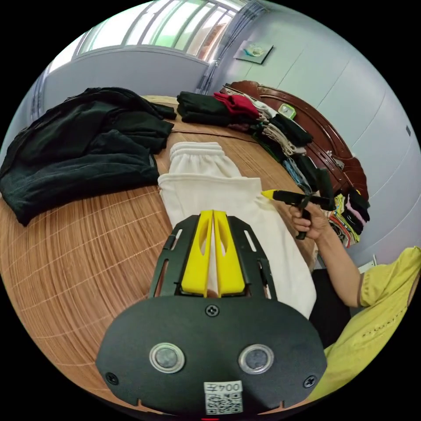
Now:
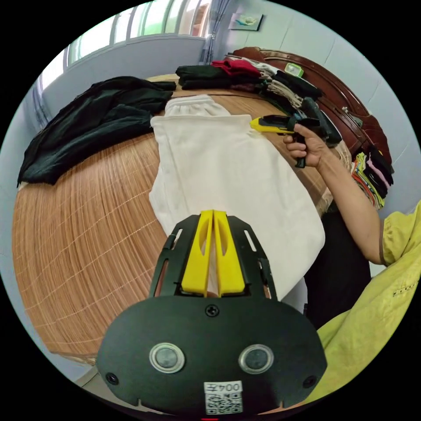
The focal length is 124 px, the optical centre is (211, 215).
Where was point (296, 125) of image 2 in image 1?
[308, 204]
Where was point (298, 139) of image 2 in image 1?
[304, 215]
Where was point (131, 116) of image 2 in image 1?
[126, 154]
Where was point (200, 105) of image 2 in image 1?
[211, 158]
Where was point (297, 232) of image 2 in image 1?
[299, 304]
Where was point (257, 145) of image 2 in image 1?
[268, 218]
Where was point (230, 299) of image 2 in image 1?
on the gripper
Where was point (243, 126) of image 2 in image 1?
[253, 192]
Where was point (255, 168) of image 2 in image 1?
[270, 251]
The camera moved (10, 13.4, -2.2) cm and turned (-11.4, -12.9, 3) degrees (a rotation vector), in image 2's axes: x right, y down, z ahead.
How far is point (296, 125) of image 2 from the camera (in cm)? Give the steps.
Same point in image 1: (308, 204)
Lens distortion: too large to triangulate
Depth ≈ 22.0 cm
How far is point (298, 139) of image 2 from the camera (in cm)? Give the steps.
Same point in image 1: (304, 215)
Lens distortion: too large to triangulate
Depth ≈ 25.2 cm
